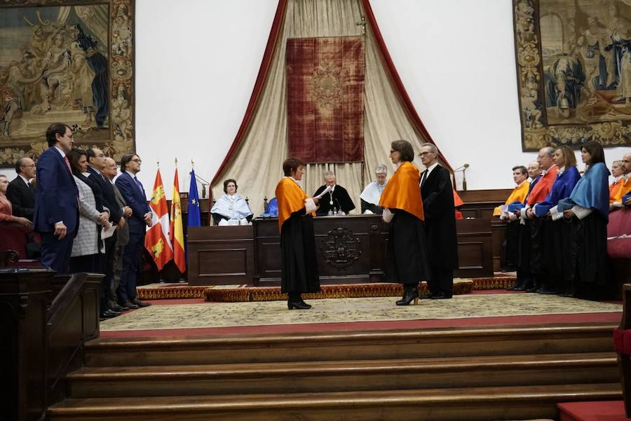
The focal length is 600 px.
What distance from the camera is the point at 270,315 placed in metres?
5.64

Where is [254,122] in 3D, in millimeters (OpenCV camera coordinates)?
(-1134, -1652, 11234)

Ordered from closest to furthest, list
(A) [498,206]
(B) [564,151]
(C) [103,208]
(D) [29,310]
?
(D) [29,310]
(C) [103,208]
(B) [564,151]
(A) [498,206]

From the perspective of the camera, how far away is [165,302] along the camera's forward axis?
7730 millimetres

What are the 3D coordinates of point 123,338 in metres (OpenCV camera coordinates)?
(-1.38, 0.92, 4.30)

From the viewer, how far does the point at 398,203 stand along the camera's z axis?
599cm

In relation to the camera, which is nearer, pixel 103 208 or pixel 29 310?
pixel 29 310

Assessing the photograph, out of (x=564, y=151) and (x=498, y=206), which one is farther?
(x=498, y=206)

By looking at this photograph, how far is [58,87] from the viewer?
11.2 metres

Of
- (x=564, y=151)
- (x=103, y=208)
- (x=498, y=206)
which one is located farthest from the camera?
(x=498, y=206)

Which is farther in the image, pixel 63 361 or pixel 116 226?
pixel 116 226

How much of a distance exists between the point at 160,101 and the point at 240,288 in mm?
5172

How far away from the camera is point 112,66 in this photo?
36.9ft

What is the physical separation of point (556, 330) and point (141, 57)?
9.58m

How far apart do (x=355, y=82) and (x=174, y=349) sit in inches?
315

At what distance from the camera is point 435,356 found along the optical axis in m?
4.04

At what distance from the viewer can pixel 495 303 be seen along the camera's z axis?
6.01 meters

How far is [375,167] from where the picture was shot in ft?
36.4

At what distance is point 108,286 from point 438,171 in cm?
365

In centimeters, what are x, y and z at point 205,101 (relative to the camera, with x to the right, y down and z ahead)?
(-207, -207, 1135)

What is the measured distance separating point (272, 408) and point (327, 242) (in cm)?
481

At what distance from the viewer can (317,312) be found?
18.7ft

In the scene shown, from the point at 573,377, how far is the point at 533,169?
14.6ft
